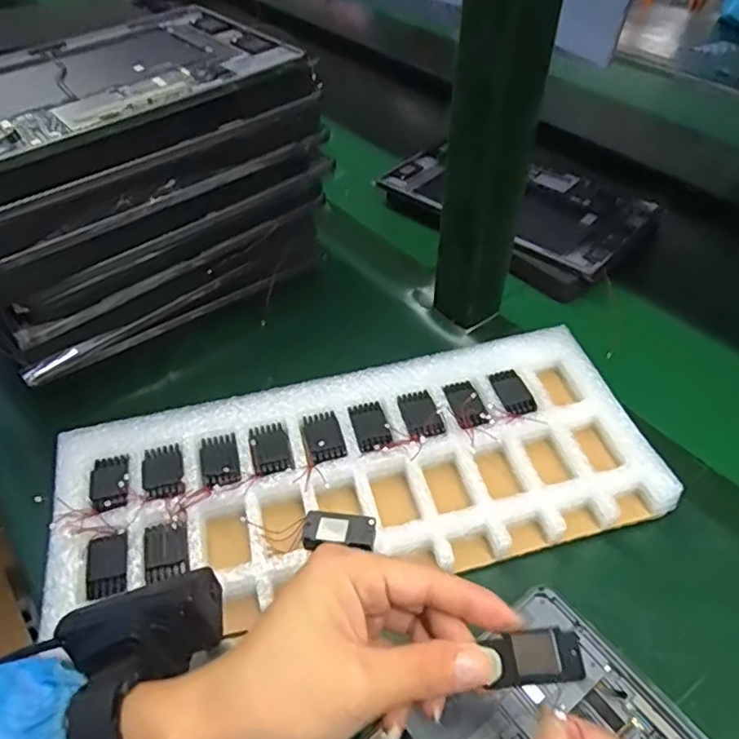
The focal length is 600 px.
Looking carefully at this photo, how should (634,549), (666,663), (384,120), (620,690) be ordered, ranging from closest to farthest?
(620,690) → (666,663) → (634,549) → (384,120)

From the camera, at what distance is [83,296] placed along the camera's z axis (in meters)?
0.405

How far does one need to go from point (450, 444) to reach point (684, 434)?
6.90 inches

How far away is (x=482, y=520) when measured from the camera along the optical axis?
360mm

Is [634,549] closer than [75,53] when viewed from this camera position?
Yes

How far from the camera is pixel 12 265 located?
1.200ft

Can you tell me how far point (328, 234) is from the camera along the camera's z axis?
531 mm

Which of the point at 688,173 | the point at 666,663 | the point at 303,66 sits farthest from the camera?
the point at 688,173

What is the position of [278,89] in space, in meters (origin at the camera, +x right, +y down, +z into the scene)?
(-0.062, -0.192, 0.412)

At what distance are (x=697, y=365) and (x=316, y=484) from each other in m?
0.331

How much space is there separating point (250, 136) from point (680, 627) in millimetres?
408

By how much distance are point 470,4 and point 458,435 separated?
26.2 centimetres

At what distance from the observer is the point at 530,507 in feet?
1.196

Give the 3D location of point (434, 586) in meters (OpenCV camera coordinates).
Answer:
(0.026, 0.087, 0.240)

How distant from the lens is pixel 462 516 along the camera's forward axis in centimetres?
36.1

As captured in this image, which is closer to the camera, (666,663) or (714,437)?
(666,663)

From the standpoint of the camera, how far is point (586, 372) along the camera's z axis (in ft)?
1.422

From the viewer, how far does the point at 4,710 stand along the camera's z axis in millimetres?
242

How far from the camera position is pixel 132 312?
17.25 inches

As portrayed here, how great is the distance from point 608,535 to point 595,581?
3.1 cm

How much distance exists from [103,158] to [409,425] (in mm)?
252

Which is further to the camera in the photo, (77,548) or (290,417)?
(290,417)

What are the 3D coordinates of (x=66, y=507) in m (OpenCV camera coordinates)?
(-0.185, 0.085, 0.368)
